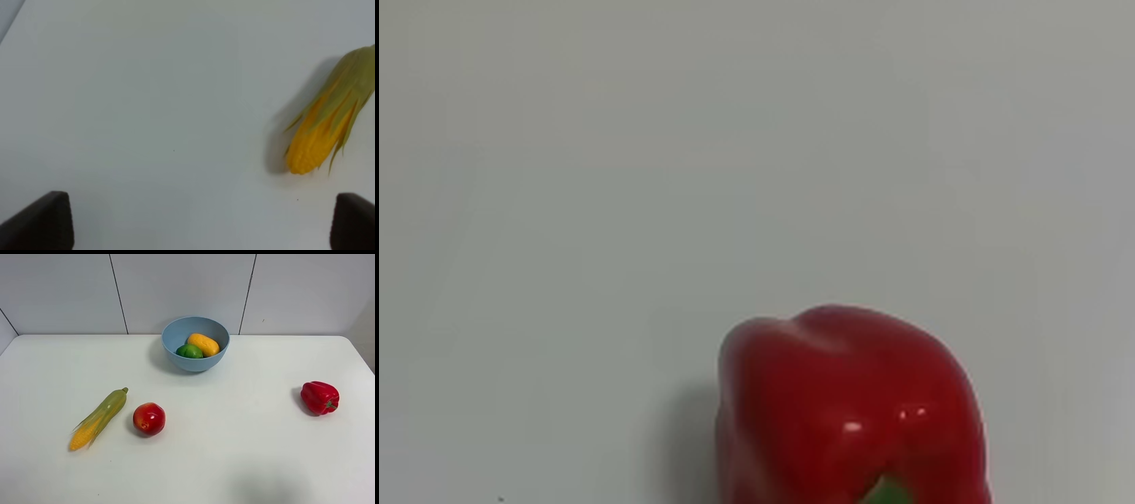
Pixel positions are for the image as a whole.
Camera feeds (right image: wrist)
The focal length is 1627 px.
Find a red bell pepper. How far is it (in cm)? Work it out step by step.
Pixel: (857, 497)
Endpoints: (718, 476), (985, 443)
Size in the image = √((985 - 718)² + (476 - 443)²) = 269 px
Actual size ≈ 7.5 cm
Distance = focal length · actual size / size in the image = 1627 · 7.5 / 269 = 45.4 cm
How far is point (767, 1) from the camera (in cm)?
66.0
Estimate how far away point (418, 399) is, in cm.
52.1
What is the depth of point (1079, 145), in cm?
60.2
